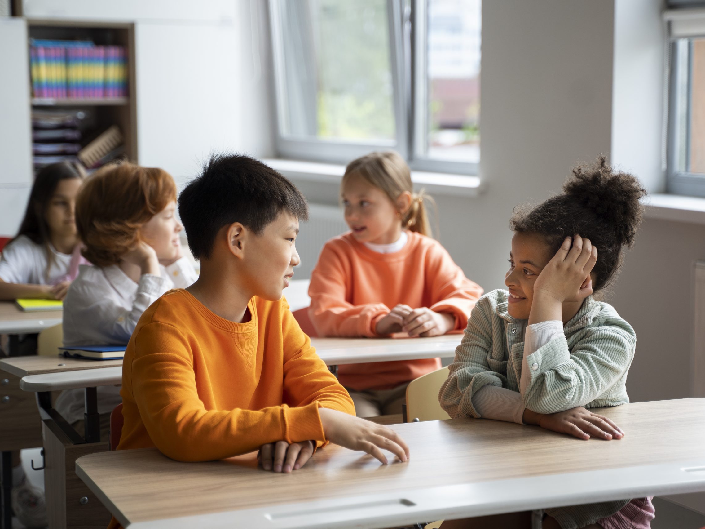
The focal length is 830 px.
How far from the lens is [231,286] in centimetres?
152

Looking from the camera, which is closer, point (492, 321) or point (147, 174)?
point (492, 321)

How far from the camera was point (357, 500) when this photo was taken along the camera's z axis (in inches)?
45.2

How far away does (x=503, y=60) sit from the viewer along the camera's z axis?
3609 mm

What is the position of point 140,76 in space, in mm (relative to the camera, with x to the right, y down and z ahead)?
(-1315, -1169, 5167)

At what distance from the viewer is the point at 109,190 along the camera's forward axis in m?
2.37

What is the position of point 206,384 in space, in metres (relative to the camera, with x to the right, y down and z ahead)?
(-0.25, 0.21, 1.45)

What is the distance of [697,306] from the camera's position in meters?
2.78

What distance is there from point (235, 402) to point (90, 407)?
2.12ft

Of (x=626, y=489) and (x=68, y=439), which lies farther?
(x=68, y=439)

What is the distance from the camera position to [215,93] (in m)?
5.39

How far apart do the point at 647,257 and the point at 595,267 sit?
1536mm

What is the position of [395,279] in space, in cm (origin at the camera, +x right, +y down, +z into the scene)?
(14, 5, 274)

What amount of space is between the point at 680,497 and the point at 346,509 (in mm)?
2165

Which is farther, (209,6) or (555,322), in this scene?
(209,6)

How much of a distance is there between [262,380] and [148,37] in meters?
4.08

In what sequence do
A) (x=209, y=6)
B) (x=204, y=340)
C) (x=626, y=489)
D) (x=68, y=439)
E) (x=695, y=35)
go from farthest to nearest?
(x=209, y=6)
(x=695, y=35)
(x=68, y=439)
(x=204, y=340)
(x=626, y=489)

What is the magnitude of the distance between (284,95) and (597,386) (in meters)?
4.73

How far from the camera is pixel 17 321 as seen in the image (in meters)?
2.58

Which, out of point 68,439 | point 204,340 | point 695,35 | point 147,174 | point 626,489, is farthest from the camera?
point 695,35

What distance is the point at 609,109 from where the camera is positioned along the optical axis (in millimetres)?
3101

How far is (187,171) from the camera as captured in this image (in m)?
5.35

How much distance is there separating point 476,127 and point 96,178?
2610mm
